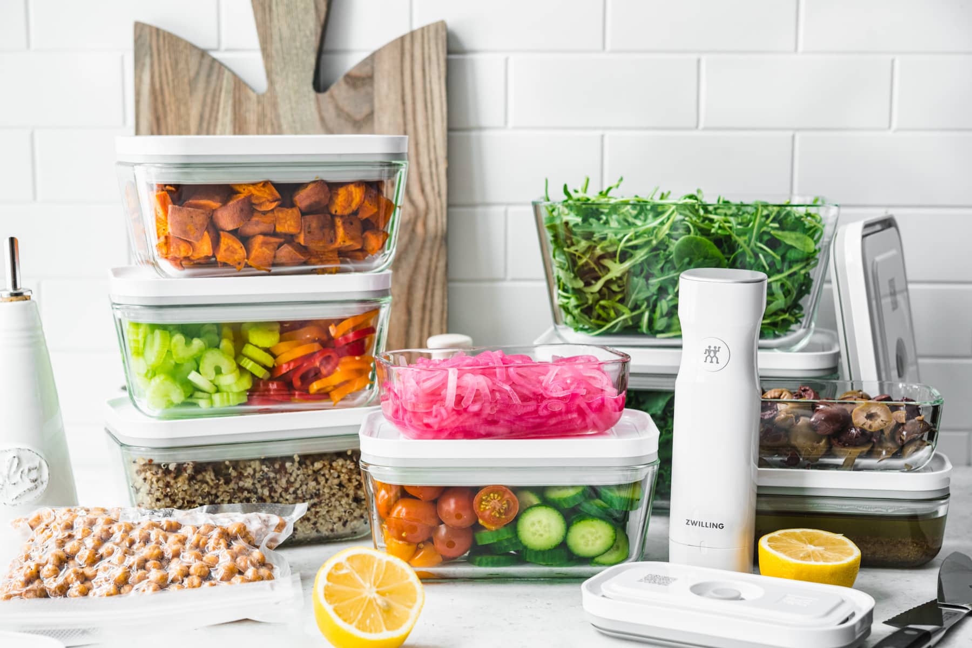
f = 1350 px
For this image, determine the depth of the leafy greens in container located at column 670, row 241. In inches, please. Reply in plain English.

Approximately 39.1 in.

Give me the longest visible dimension of the glass salad bowl located at column 503, row 391. In inches, please. Reply in plain English.

It's 6.3 in long.

What's the 3D distance the white container lid located at column 770, row 359 to the leafy greens in container located at column 670, row 241, in inches? Reply in plain English.

Around 4.4 in, point to point.

Bigger object, the leafy greens in container located at column 670, row 241 or the lemon half located at column 810, row 557? answer pls
Reply in plain English.

The leafy greens in container is physically larger.

From this photo, how wide is the white handheld vacuum pump, in inches? Reply in plain English.

roughly 2.1 in

